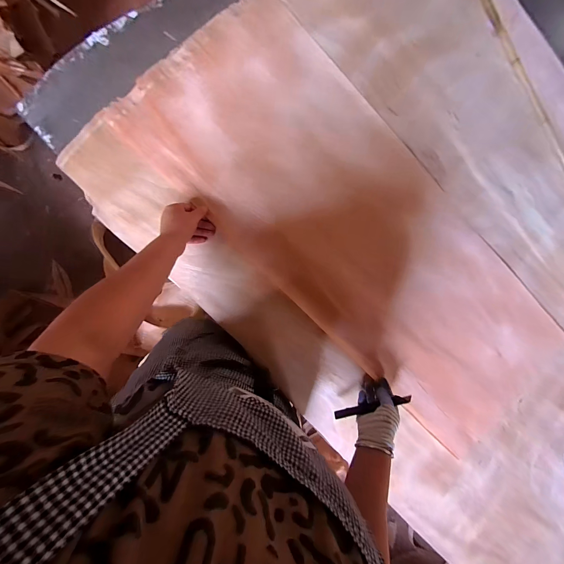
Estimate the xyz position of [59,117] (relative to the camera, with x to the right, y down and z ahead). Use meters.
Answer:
(-0.426, -0.315, 0.526)

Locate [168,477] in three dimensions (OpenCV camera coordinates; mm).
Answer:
(-72, 124, 174)

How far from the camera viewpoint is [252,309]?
0.584 meters

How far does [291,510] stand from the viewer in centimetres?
20.5

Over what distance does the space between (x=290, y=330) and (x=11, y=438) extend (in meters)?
0.469

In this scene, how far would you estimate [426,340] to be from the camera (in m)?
0.637

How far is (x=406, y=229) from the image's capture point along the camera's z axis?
614 millimetres

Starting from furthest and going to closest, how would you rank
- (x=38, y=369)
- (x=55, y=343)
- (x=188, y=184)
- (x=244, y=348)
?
1. (x=244, y=348)
2. (x=188, y=184)
3. (x=55, y=343)
4. (x=38, y=369)

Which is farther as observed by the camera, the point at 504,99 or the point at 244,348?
the point at 504,99

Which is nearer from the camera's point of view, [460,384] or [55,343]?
[55,343]

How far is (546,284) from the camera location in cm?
69.9

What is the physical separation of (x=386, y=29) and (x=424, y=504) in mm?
1114

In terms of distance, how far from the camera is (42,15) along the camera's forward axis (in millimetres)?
911

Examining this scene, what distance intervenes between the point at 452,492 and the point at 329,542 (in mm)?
669

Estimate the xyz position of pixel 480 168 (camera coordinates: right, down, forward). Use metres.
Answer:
(0.470, -0.269, 0.651)

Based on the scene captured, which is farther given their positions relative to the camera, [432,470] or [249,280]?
[432,470]

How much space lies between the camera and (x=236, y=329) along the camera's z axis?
0.595 metres

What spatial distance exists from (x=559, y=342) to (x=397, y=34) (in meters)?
0.839

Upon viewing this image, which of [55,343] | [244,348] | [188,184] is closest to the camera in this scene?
[55,343]

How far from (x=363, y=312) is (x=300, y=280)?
0.524ft

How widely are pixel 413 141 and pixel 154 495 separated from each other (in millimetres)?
742

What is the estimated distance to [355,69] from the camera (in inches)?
23.66

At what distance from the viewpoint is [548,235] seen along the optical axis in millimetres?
691
